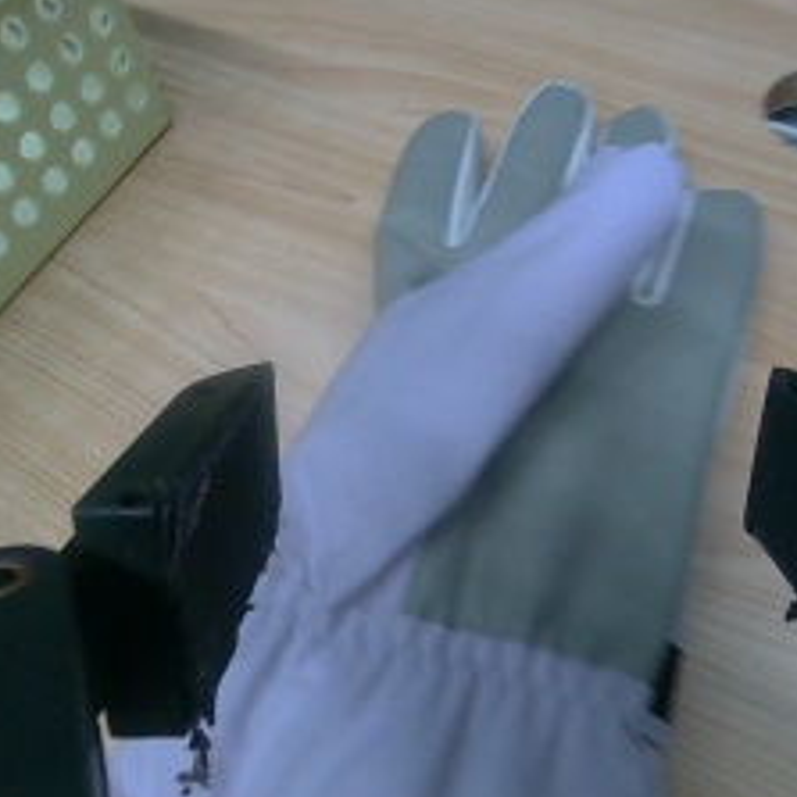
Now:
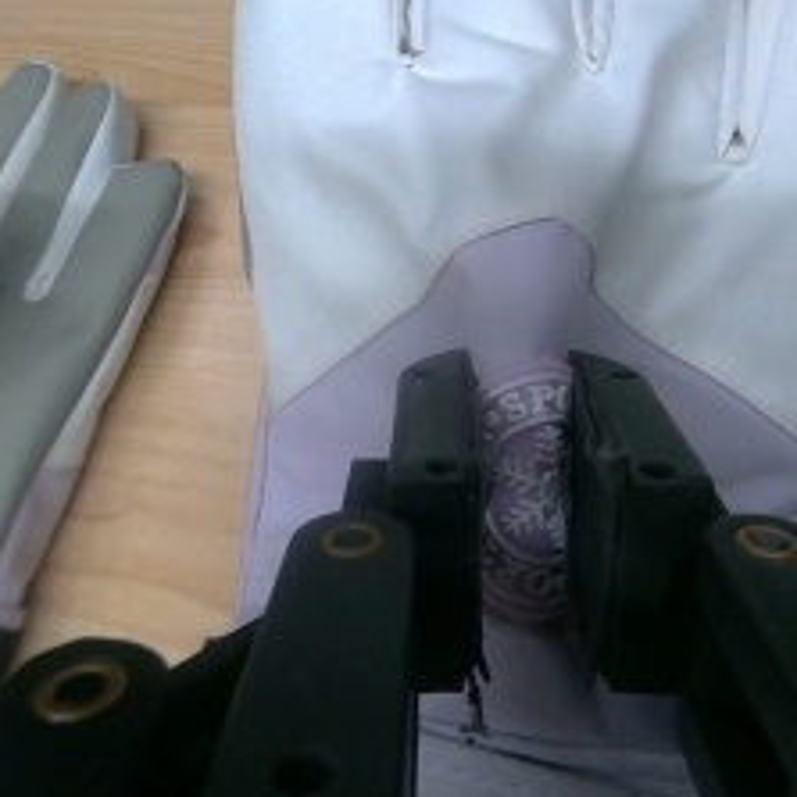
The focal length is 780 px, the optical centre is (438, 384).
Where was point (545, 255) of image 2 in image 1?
out of view
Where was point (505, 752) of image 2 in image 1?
out of view
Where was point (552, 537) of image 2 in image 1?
out of view
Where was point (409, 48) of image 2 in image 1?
out of view
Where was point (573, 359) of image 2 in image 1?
moved
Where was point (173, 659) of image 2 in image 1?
out of view
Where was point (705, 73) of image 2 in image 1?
out of view
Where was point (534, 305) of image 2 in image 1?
out of view
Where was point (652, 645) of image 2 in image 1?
on the gripper
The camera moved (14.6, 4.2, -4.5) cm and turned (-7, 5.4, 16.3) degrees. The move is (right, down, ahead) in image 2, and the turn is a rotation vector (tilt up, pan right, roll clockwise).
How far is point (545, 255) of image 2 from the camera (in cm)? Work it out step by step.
Match in image 1: out of view, so can't triangulate
Depth ≈ 9.2 cm
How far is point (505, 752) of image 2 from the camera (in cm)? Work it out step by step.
Match in image 1: out of view, so can't triangulate
Depth ≈ 8.8 cm
